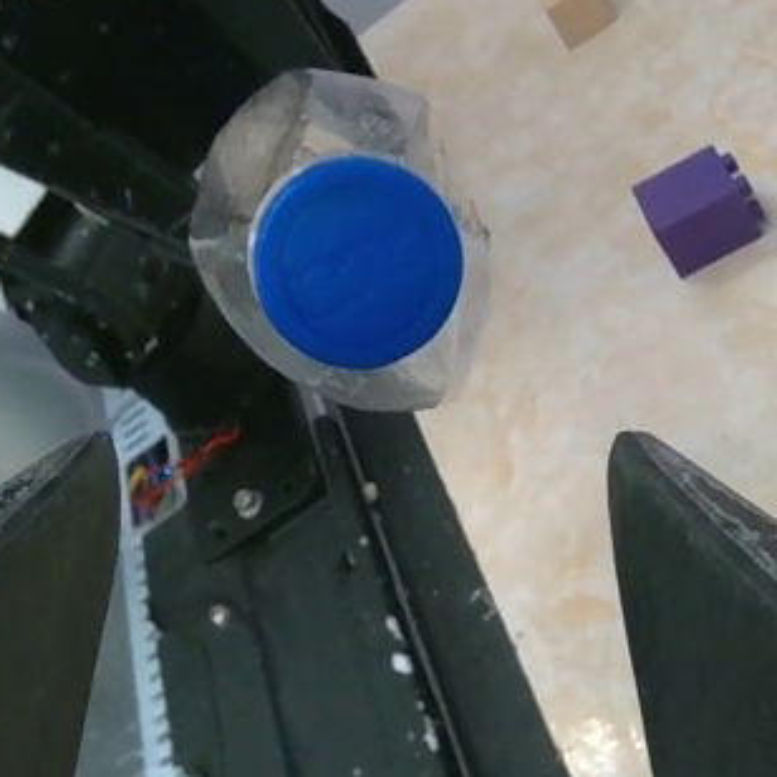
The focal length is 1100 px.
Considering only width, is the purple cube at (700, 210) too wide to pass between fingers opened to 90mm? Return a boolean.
False
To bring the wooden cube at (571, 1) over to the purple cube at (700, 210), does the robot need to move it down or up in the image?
Down
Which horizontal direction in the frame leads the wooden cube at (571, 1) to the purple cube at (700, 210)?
Right
